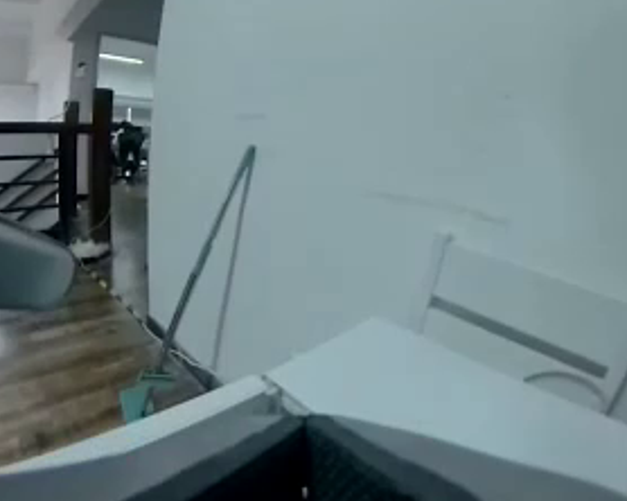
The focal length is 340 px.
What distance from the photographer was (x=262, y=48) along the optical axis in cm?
84.0

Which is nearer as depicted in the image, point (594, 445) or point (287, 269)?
point (594, 445)

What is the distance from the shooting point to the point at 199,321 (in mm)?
1257

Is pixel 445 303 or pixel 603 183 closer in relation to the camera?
pixel 603 183

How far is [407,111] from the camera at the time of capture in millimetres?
598

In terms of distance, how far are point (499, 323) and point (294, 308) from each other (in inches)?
19.80

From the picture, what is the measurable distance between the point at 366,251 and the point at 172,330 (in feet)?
2.217

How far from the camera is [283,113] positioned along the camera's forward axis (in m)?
0.818

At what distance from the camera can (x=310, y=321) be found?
2.739 ft

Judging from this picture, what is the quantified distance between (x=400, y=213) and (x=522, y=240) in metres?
0.226

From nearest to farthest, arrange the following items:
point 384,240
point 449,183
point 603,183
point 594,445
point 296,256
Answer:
point 594,445 < point 603,183 < point 449,183 < point 384,240 < point 296,256

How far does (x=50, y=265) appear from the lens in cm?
11.0

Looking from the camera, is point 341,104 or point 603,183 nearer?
point 603,183

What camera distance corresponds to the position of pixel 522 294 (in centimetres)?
48.4

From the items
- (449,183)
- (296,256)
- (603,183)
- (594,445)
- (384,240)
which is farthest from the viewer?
(296,256)

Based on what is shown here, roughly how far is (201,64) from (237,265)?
0.702 m

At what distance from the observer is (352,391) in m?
0.414

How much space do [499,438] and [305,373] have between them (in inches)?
9.94

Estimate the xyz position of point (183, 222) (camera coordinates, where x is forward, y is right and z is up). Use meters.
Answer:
(1.224, -0.486, 0.105)

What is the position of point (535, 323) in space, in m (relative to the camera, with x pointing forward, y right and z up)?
(0.472, 0.345, -0.115)

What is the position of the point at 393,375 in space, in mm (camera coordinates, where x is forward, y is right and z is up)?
(452, 111, -174)

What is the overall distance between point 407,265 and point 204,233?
2.421 ft

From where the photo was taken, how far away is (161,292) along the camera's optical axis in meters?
1.450
